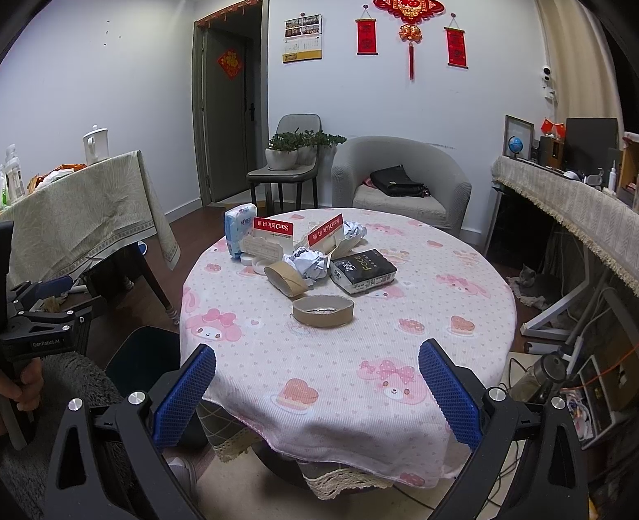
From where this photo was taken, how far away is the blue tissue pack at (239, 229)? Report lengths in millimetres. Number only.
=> 352
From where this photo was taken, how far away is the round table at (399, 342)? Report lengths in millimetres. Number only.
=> 231
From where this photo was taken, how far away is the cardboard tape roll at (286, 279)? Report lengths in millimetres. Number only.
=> 286
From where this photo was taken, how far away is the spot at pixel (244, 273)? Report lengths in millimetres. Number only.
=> 344
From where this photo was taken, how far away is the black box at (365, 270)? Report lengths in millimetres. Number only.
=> 305
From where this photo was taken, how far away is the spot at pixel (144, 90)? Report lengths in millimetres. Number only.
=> 1357
